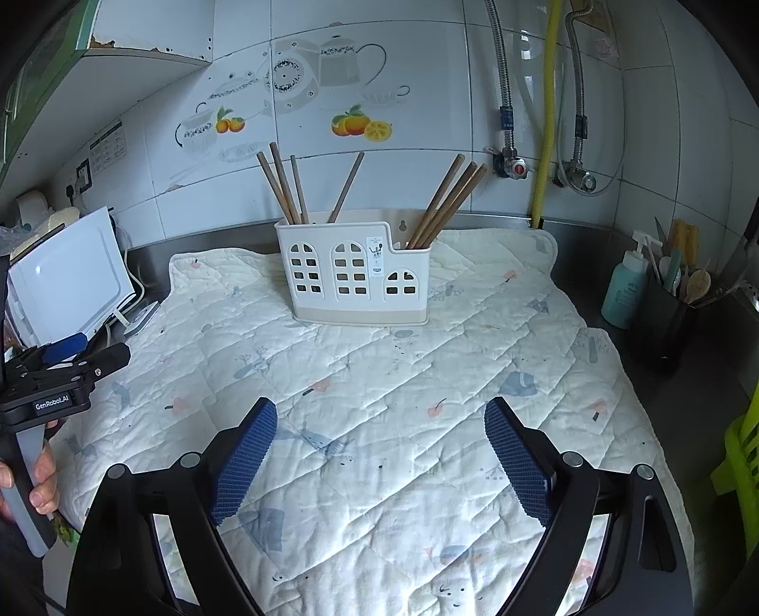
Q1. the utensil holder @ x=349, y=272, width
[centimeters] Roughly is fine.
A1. around 19 centimeters

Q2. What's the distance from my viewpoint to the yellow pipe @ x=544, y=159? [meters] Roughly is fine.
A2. around 0.38 meters

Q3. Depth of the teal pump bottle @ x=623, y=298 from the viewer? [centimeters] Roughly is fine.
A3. around 34 centimeters

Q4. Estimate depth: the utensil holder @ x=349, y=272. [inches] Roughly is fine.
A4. around 14 inches

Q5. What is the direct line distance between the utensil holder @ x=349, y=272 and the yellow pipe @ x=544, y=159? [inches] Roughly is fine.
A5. around 15 inches

